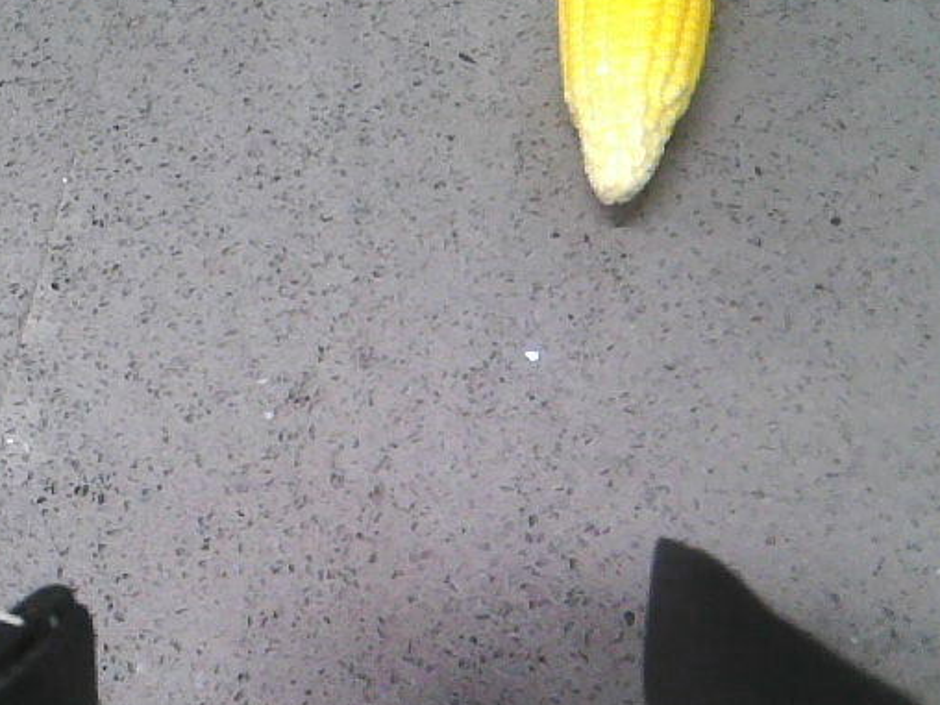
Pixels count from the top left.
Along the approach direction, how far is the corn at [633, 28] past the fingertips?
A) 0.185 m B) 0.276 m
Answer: A) 0.185 m
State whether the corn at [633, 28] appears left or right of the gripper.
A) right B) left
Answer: A) right
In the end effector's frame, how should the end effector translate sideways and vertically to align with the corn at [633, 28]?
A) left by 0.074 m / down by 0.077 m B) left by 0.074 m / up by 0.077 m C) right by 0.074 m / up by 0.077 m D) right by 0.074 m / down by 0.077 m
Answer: C) right by 0.074 m / up by 0.077 m
